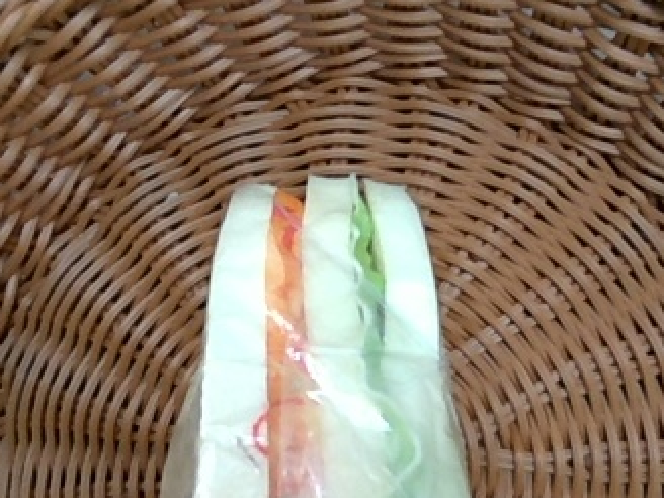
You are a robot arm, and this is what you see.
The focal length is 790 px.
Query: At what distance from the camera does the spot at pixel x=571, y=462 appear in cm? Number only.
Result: 20.8
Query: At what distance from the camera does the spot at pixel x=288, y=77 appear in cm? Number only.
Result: 23.1
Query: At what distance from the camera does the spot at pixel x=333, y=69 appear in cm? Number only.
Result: 23.0
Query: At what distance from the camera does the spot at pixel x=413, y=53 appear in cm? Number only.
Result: 22.2
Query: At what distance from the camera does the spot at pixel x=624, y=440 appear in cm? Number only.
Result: 20.7
